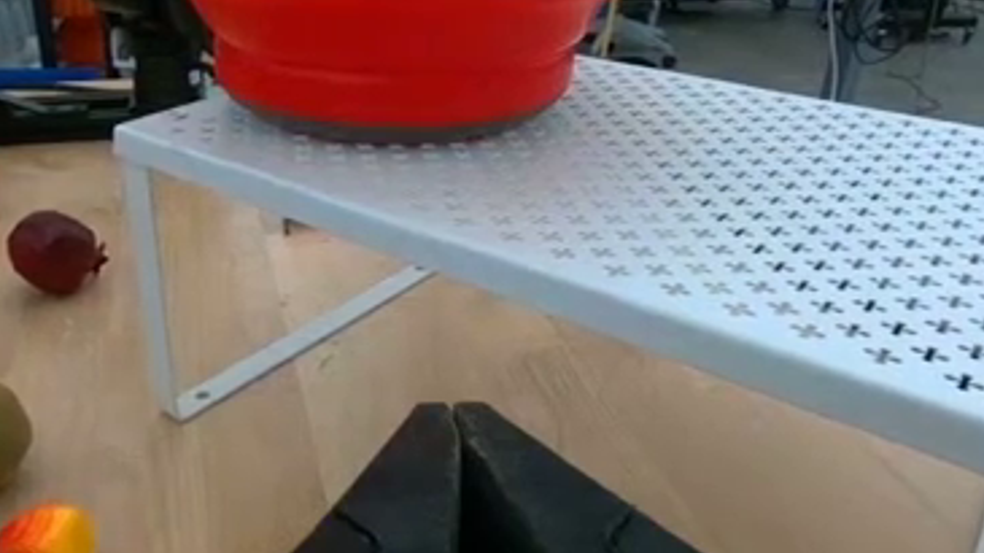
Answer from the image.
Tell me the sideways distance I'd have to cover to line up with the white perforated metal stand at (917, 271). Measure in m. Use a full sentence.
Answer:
Measured sideways from the fingers, the position of the white perforated metal stand at (917, 271) is 0.132 metres to the right.
